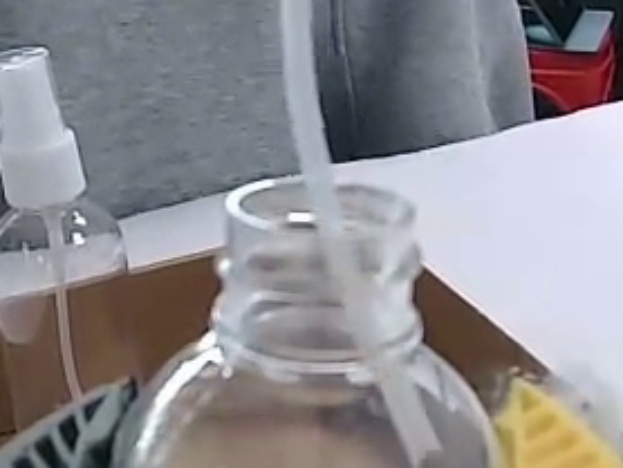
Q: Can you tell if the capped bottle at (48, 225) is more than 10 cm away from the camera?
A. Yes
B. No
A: A. Yes
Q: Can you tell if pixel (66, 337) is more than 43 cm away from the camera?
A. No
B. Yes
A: A. No
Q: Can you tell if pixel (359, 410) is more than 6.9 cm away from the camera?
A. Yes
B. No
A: A. Yes
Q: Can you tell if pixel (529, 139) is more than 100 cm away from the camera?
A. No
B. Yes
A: A. No
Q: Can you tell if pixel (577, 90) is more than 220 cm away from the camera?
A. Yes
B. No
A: B. No
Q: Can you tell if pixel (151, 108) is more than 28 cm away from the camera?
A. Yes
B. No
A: A. Yes
